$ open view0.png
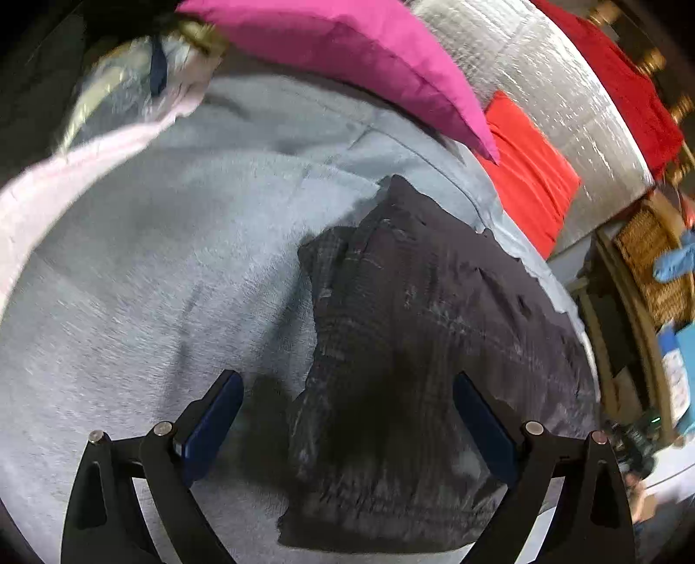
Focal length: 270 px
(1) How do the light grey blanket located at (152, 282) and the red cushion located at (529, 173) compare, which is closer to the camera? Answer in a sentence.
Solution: That would be the light grey blanket.
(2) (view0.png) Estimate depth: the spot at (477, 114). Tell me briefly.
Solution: About 23.8 cm from the camera.
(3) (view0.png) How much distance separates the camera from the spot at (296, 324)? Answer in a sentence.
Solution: I'd say 15.0 cm.
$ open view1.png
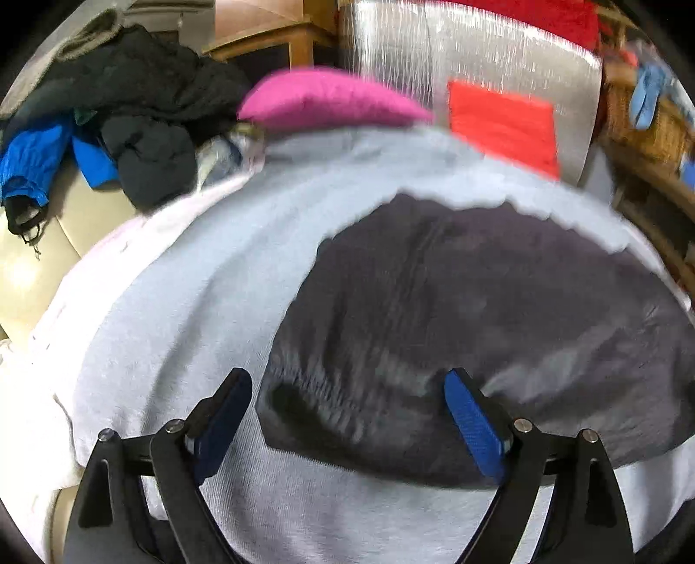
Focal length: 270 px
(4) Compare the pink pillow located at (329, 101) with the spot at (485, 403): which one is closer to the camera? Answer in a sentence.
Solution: The spot at (485, 403) is nearer the lens.
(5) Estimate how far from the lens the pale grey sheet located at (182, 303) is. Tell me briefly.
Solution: About 21.0 cm.
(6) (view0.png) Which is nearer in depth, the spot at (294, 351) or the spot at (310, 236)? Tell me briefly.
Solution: The spot at (294, 351), by the look of it.
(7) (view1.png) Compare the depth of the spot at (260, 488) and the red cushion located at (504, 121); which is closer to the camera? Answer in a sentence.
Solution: The closer one is the spot at (260, 488).
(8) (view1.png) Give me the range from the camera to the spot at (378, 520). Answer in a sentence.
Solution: That's 9.5 cm.
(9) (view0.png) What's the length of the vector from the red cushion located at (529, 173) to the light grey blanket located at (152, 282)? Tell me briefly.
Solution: 76.9 cm or so.
